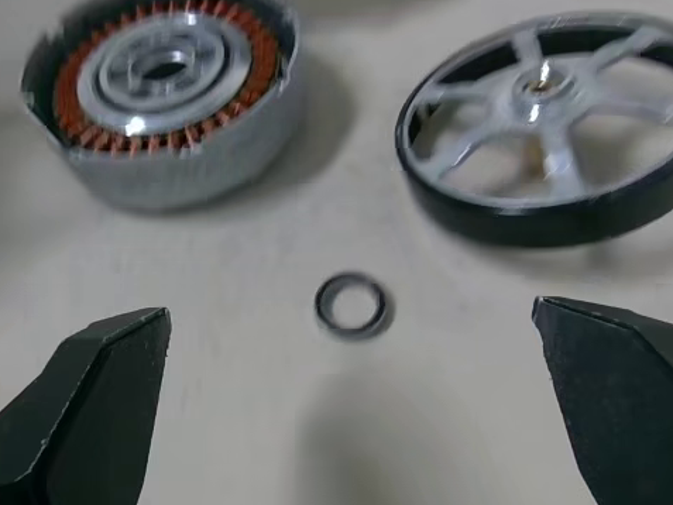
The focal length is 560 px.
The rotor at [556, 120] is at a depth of 15.1 cm.
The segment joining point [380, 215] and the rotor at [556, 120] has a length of 5.5 cm.
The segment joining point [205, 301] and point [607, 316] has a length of 10.8 cm.
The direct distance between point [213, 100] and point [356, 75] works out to 5.9 cm.
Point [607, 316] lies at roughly 8.6 cm from the camera.
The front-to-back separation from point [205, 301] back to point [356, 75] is 4.6 cm.
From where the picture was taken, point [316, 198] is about 17.9 cm away.
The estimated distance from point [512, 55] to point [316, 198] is 7.5 cm.
